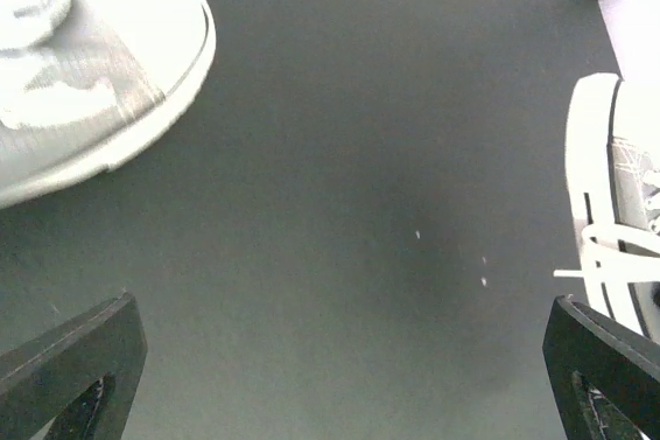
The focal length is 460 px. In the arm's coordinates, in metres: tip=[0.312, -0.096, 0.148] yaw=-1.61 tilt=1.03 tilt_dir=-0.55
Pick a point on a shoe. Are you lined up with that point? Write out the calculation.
Shoe: pixel (92, 40)
Where the gripper would land, going straight down: (138, 341)
Gap right in the image ≈ -0.051 m
Gap up in the image ≈ 0.105 m
Image right, in the arm's axes = (cos(yaw), sin(yaw)) = (cos(-1.61), sin(-1.61)) = (-0.039, -0.999)
Image up, in the arm's axes = (-sin(yaw), cos(yaw)) = (0.999, -0.039)
Move = gap right × image right + gap up × image up = -0.051 × (-0.039, -0.999) + 0.105 × (0.999, -0.039) = (0.107, 0.047) m
New position = tip + move = (0.312, -0.096) + (0.107, 0.047) = (0.419, -0.049) m
Distance to move = √(0.107² + 0.047²) = 0.117 m
Lined up (within 0.02 m)? 0.117 ≥ 0.02, so no
